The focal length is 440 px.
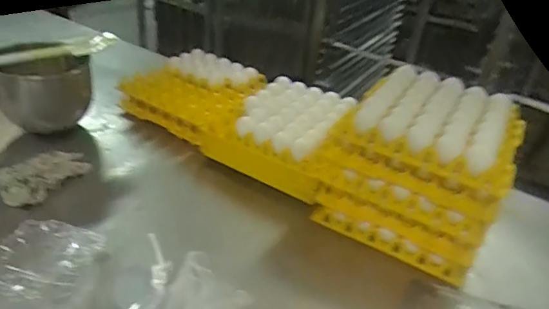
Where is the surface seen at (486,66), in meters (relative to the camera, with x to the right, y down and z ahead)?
(0.577, -0.239, 1.204)

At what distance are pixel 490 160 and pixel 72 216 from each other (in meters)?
0.815

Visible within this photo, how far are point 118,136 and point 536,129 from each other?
2366 millimetres

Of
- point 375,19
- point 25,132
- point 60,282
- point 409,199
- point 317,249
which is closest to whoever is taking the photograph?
point 60,282

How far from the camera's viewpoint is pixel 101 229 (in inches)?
31.84

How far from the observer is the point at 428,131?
0.720 metres

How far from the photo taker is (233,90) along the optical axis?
120.7 cm

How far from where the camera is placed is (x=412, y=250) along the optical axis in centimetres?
78.7

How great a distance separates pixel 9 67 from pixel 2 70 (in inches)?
0.79

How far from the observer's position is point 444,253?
76.2 cm

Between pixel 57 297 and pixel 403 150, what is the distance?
585mm

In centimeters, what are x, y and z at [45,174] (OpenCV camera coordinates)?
(-46.1, 4.1, 89.2)

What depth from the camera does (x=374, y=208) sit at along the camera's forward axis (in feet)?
2.643

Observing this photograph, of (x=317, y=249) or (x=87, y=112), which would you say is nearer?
(x=317, y=249)

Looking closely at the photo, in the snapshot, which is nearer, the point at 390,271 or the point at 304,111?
the point at 390,271

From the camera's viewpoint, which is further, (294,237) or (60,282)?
(294,237)

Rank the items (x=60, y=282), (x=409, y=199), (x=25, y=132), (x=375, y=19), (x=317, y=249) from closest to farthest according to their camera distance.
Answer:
1. (x=60, y=282)
2. (x=409, y=199)
3. (x=317, y=249)
4. (x=25, y=132)
5. (x=375, y=19)

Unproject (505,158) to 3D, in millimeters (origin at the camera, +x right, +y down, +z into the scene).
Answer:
(354, 6, 679)

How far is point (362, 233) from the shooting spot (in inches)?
32.65

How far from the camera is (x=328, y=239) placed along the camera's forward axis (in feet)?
2.841

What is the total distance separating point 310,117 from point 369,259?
0.363 m

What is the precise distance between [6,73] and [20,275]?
459mm

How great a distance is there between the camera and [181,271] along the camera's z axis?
67.7cm
